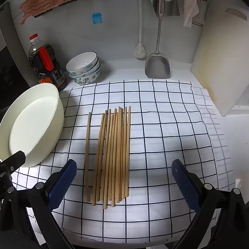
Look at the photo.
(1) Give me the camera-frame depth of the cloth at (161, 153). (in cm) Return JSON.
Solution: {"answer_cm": 26.1}
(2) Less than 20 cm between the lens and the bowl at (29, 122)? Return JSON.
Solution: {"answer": false}
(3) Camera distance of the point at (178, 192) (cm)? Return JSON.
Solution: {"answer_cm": 20.5}
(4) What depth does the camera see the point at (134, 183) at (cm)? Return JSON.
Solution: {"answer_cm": 22.7}
